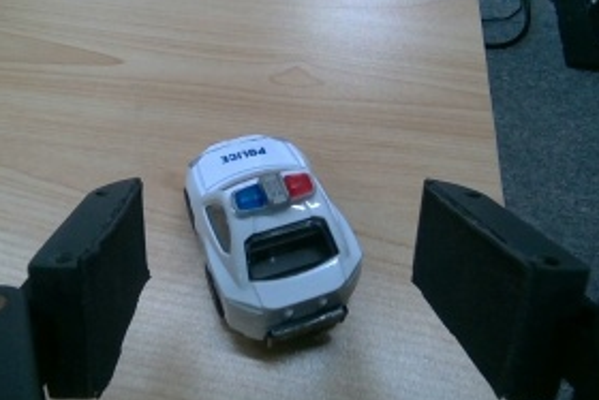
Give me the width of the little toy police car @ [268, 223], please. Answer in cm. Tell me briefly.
That'd be about 3.8 cm.
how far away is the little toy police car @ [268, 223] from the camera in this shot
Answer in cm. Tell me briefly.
About 11.7 cm from the camera.
